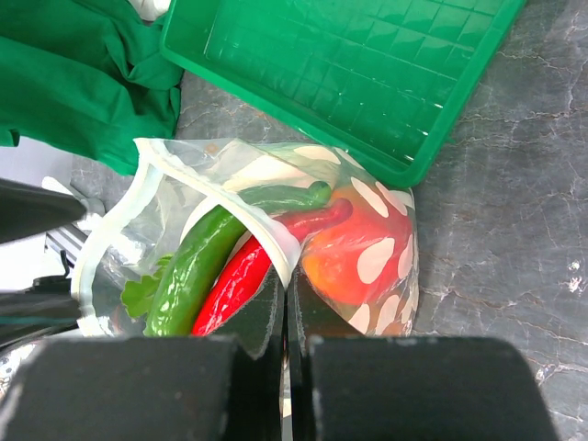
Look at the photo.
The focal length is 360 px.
How far does point x=503, y=111 lie from the point of view of this shot?
Answer: 28.8 cm.
How distant is point x=381, y=155 from point x=157, y=58?
Answer: 35.2 cm.
Depth to point x=430, y=329, please.
Answer: 32.8 cm.
Tell me how far it is between point x=458, y=202 and point x=232, y=175.
Answer: 23.2 cm.
Depth of point x=157, y=58 from the viewer?
Answer: 48.4 cm.
From the camera, how far is point x=80, y=77?
Answer: 45.2 cm.
depth from camera for point x=232, y=175
Answer: 15.3 cm.
Range to point x=381, y=155?
Answer: 31.5 cm.
